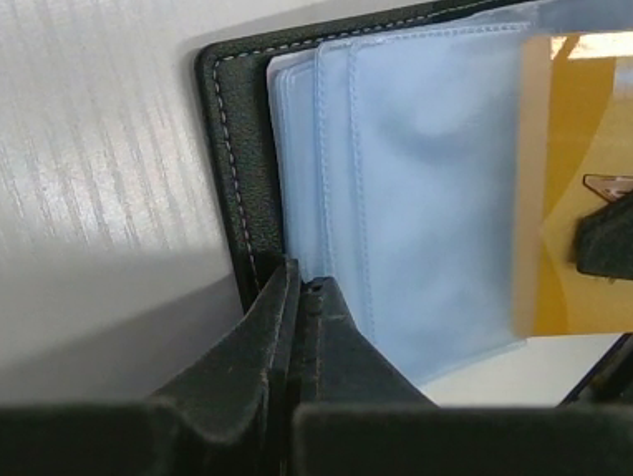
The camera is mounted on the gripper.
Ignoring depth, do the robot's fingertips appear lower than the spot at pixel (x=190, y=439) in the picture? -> no
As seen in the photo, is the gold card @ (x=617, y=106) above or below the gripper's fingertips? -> above
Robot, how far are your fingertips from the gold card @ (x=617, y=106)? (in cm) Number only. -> 8.5
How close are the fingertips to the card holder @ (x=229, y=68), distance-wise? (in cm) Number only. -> 5.3
